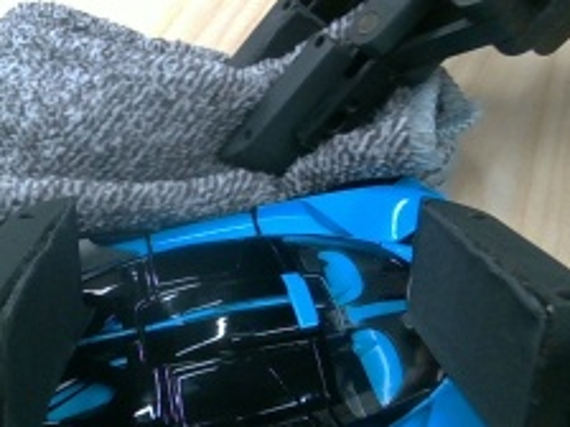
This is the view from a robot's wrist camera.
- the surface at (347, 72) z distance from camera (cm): 13.0
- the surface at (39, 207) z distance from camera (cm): 8.6
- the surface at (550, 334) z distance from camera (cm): 6.9
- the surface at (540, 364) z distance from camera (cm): 7.0
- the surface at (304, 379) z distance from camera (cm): 8.6
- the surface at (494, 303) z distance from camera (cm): 7.7
